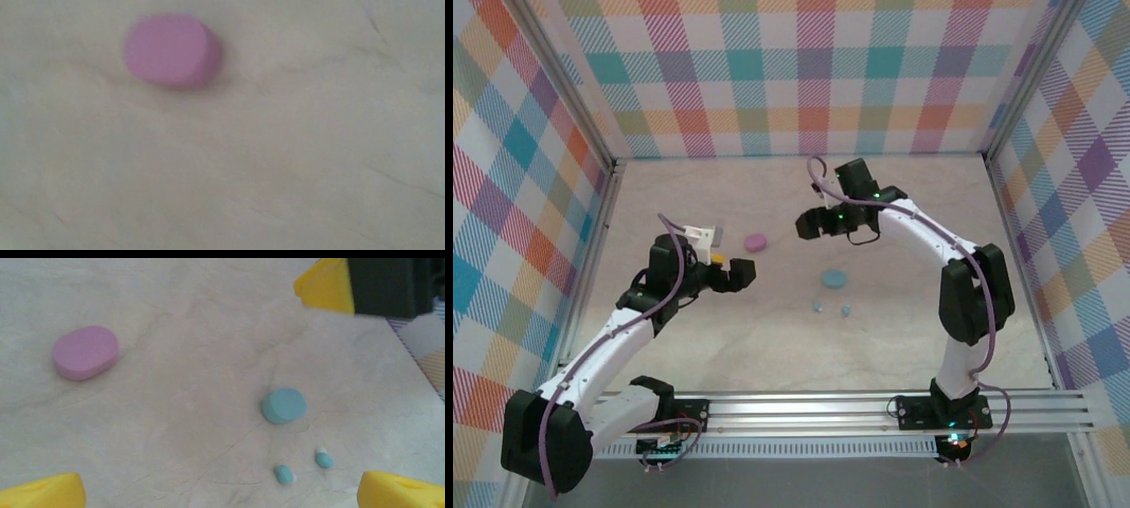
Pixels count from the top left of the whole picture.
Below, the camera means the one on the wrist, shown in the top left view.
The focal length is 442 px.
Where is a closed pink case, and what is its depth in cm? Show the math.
Pixel: (172, 52)
Endpoints: (124, 52), (223, 52)
Size in pixels = 223 - 124 = 99 px
True size ~ 6.2 cm
Depth = focal length * true size / size in pixels = 442 * 6.2 / 99 = 27.7 cm
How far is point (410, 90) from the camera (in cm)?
21.4
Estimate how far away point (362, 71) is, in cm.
22.5
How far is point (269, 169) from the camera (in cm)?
24.2
